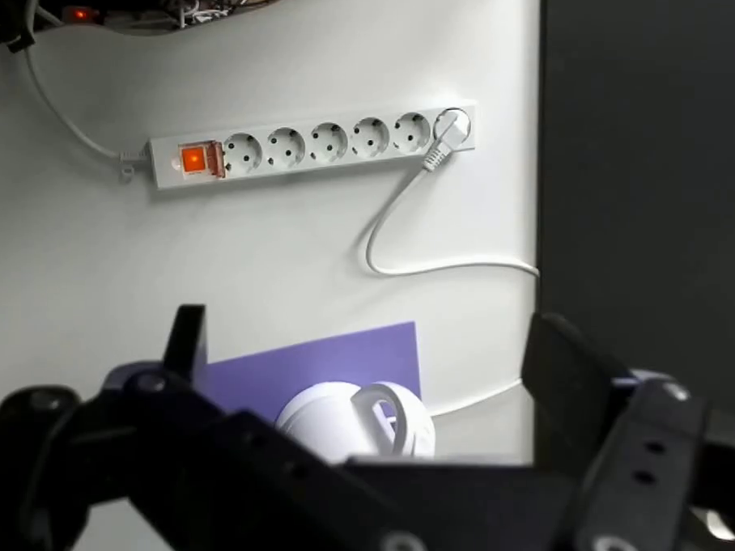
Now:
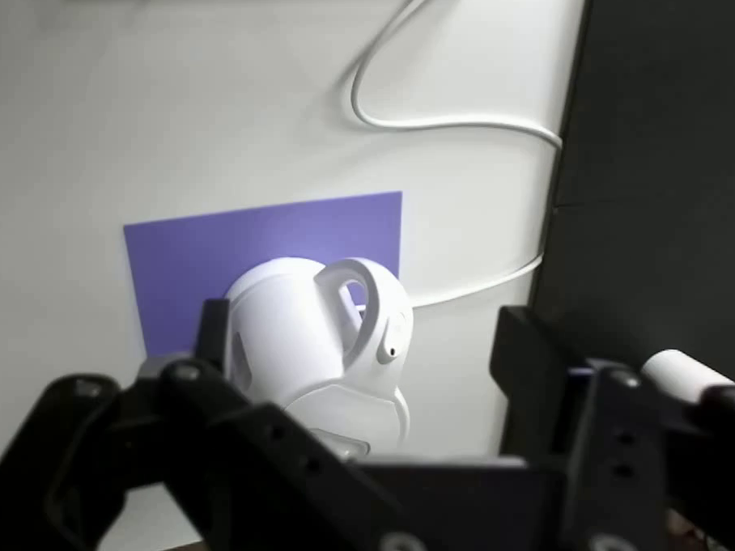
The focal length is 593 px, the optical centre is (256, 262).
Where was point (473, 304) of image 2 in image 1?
[485, 409]
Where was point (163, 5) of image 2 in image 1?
[221, 203]
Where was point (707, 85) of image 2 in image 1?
[648, 220]
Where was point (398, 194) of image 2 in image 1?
[412, 324]
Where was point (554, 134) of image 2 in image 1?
[531, 266]
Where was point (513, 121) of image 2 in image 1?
[498, 260]
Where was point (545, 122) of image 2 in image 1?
[523, 258]
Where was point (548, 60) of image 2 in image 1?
[516, 213]
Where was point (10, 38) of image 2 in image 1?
[110, 237]
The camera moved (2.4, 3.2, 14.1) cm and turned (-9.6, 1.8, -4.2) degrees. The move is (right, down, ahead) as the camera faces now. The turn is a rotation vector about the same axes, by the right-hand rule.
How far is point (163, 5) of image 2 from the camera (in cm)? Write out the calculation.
Same point in image 1: (221, 203)
Lens distortion: small
Corrected for the turn = (221, 203) rotated by (9.6, -1.8, 4.2) degrees = (209, 97)
Shift in y = 97 - 5 = 92 px
Pixels from centre = 97 - 262 = -165 px
Depth = (focal length * move down - pixels from centre * move ahead) / shift = (593 * 3.2 - (-165) * 14.1) / 92 = (1897.6 - (-2326.5)) / 92 = 4224.1 / 92 = 45.9 cm
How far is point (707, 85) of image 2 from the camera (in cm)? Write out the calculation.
Same point in image 1: (648, 220)
Lens distortion: small
Corrected for the turn = (648, 220) rotated by (9.6, -1.8, 4.2) degrees = (636, 149)
Shift in x = 636 - 707 = -71 px
Pixels from centre = 636 - 256 = 380 px
Depth = (focal length * move right - pixels from centre * move ahead) / shift = (593 * 2.4 - 380 * 14.1) / (-71) = (1423.2 - 5358) / (-71) = -3934.8 / (-71) = 55.4 cm
